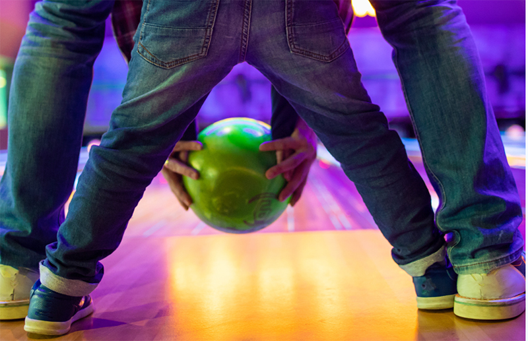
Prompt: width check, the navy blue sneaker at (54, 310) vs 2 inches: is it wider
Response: Yes

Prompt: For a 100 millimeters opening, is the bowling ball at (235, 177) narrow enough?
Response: No

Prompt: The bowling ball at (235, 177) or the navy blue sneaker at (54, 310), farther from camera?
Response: The bowling ball

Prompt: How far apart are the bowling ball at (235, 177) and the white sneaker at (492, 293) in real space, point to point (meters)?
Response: 0.537 meters

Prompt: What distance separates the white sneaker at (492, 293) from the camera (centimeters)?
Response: 95.8 centimeters

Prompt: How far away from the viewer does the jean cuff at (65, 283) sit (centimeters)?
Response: 94.9 centimeters

